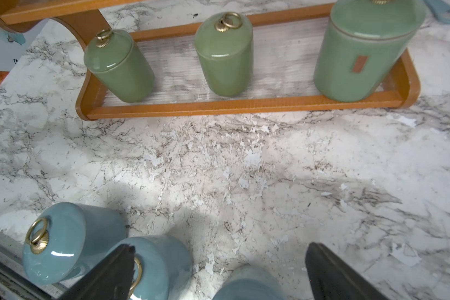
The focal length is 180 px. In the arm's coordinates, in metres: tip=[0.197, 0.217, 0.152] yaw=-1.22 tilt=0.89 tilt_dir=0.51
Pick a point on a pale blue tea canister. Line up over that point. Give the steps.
Pale blue tea canister: pixel (74, 232)
Spot straight below the gripper: (238, 245)
Gap right in the picture ≈ -0.161 m
Gap up in the picture ≈ 0.011 m
Picture right, in the arm's axes = (cos(yaw), sin(yaw)) = (cos(-1.22), sin(-1.22)) = (0.344, -0.939)
Picture up, in the arm's axes = (-sin(yaw), cos(yaw)) = (0.939, 0.344)
Move = gap right · picture right + gap up · picture up = -0.161 · (0.344, -0.939) + 0.011 · (0.939, 0.344) = (-0.045, 0.155) m
New position = tip + move = (0.197, 0.217) + (-0.045, 0.155) = (0.152, 0.372) m
Length of the move = √((-0.045)² + 0.155²) = 0.161 m
Lined up to begin with (within 0.02 m)? 0.161 ≥ 0.02, so no
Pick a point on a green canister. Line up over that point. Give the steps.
Green canister: pixel (377, 16)
Spot straight below the gripper: (238, 245)
Gap right in the picture ≈ 0.145 m
Gap up in the picture ≈ 0.183 m
Picture right, in the arm's axes = (cos(yaw), sin(yaw)) = (cos(-1.22), sin(-1.22)) = (0.344, -0.939)
Picture up, in the arm's axes = (-sin(yaw), cos(yaw)) = (0.939, 0.344)
Move = gap right · picture right + gap up · picture up = 0.145 · (0.344, -0.939) + 0.183 · (0.939, 0.344) = (0.222, -0.073) m
New position = tip + move = (0.197, 0.217) + (0.222, -0.073) = (0.419, 0.144) m
Length of the move = √(0.222² + (-0.073)²) = 0.234 m
Lined up to begin with (within 0.02 m)? 0.234 ≥ 0.02, so no
